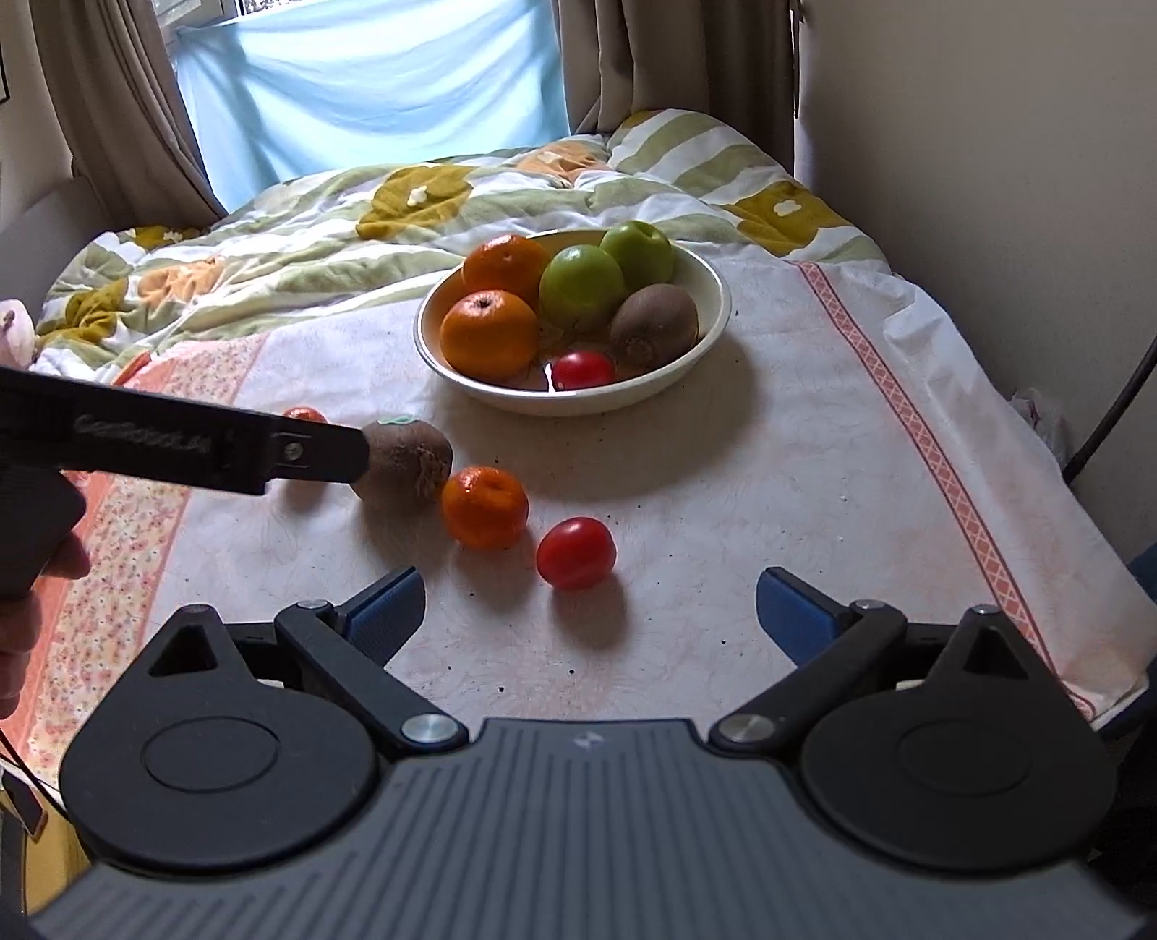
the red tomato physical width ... 3.5 centimetres.
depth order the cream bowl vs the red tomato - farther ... The cream bowl.
